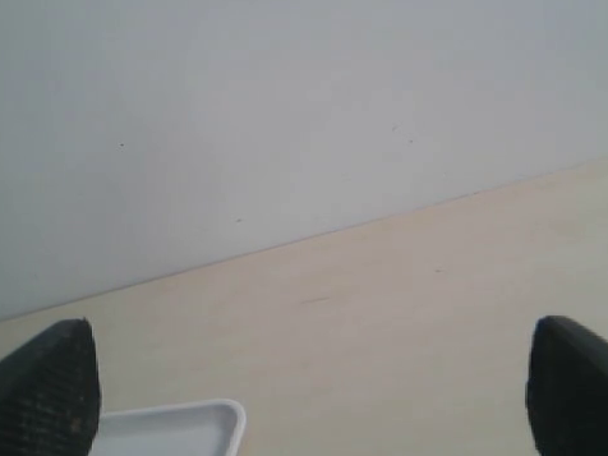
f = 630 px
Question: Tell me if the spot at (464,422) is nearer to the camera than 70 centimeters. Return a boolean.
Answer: True

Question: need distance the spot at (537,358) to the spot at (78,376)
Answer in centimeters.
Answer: I'd say 8.2 centimeters.

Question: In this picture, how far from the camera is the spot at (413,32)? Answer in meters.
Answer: Approximately 0.630 meters.

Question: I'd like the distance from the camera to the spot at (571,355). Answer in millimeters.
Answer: Roughly 104 millimeters from the viewpoint.

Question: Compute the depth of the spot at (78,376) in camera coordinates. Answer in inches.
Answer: It's 4.4 inches away.

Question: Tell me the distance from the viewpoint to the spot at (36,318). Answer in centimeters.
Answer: Its depth is about 74.7 centimeters.

